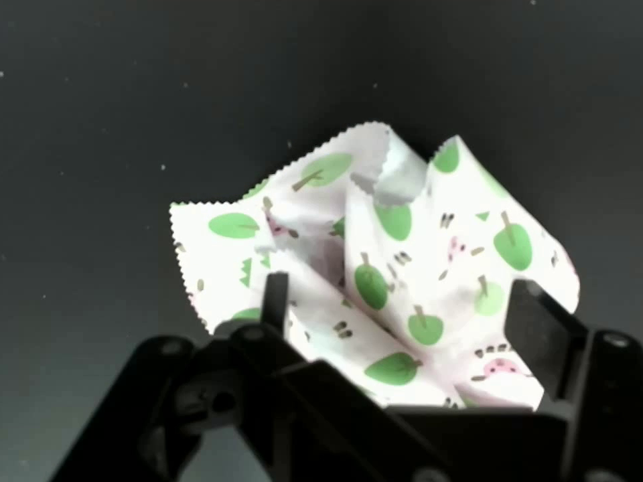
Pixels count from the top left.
Between the spot at pixel (244, 67) and the spot at pixel (603, 314), the one closer to the camera is the spot at pixel (244, 67).
The spot at pixel (183, 203) and the spot at pixel (349, 396) are 114 mm apart.
The camera sees the spot at pixel (349, 396) at a depth of 90 mm.
From the lens, the spot at pixel (183, 203) is about 180 mm away.
In this image, the depth of the spot at pixel (446, 258) is roughly 166 mm.
Looking through the camera, the spot at pixel (428, 171) is about 157 mm away.
The vector from the spot at pixel (28, 154) to the spot at pixel (244, 67) has a length of 82 mm.
Measured from the camera, the spot at pixel (28, 154) is 169 mm away.
